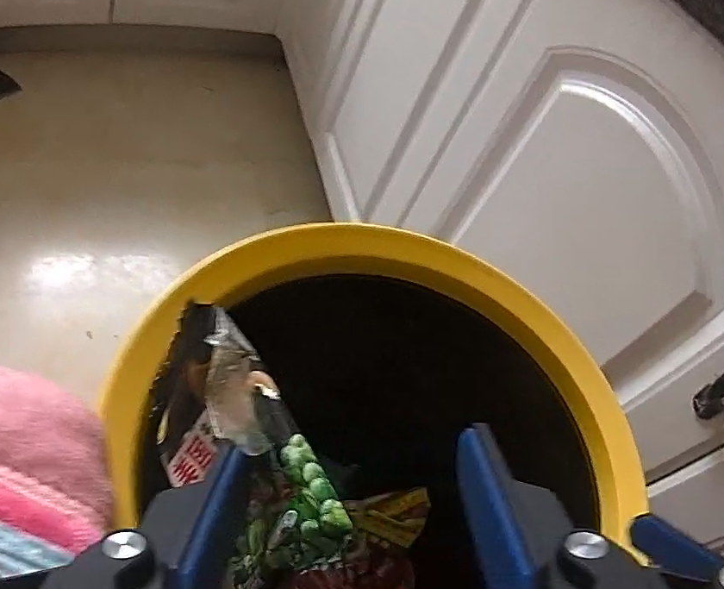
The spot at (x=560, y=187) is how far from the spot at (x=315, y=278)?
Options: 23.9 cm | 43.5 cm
23.9 cm
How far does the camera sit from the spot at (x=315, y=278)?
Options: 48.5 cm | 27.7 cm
27.7 cm
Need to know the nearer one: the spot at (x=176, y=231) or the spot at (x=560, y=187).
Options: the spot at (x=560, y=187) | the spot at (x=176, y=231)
the spot at (x=560, y=187)
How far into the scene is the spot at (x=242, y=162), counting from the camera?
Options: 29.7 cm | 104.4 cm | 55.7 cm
104.4 cm
